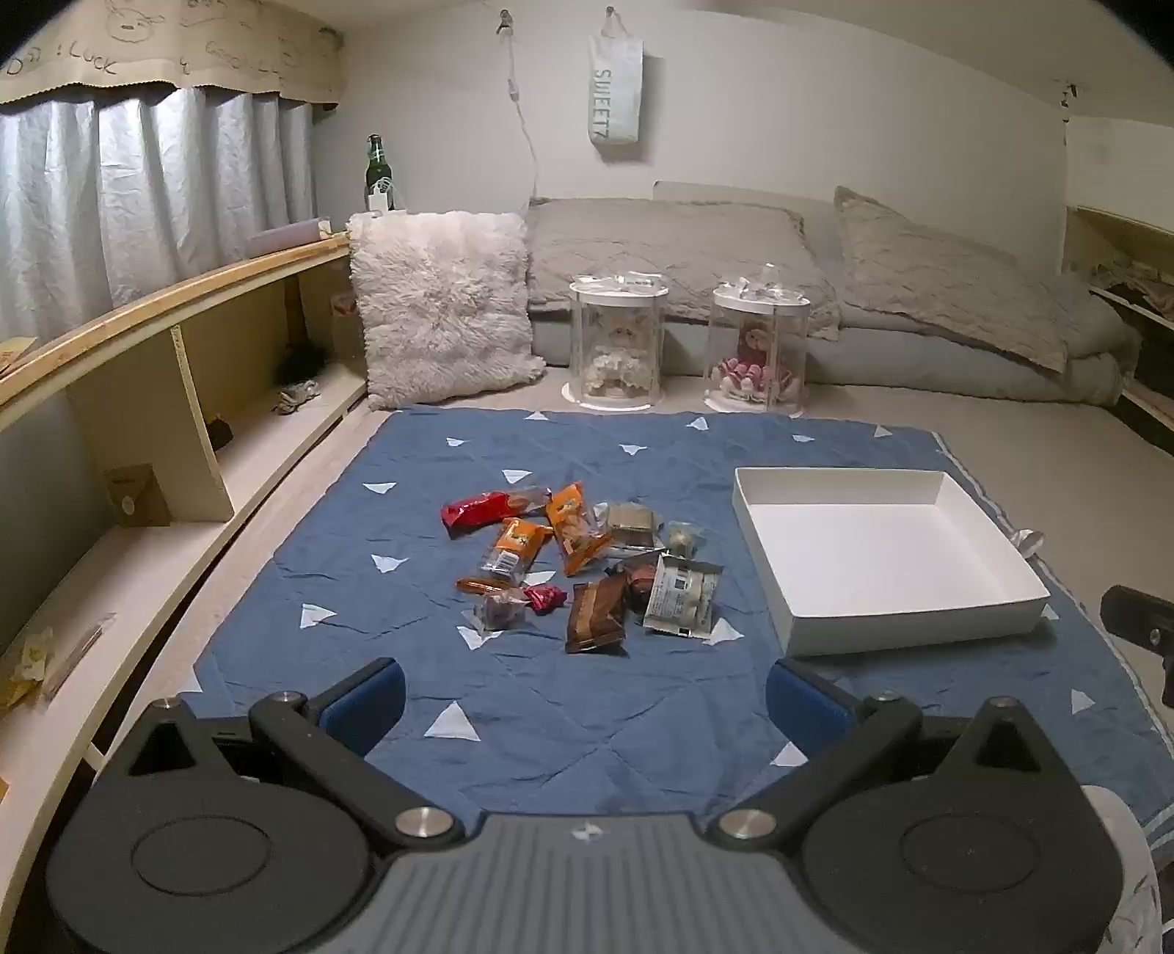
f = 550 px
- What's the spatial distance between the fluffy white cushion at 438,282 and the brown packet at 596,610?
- From the fluffy white cushion at 438,282 to the brown packet at 596,610 it is 0.672 meters.
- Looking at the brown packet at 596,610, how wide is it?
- Edge to edge, the brown packet at 596,610 spans 0.048 meters.
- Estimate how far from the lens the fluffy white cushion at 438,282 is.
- From the viewpoint of this photo, the fluffy white cushion at 438,282 is 0.845 meters away.
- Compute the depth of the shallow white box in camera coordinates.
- The shallow white box appears at a camera distance of 0.567 meters.
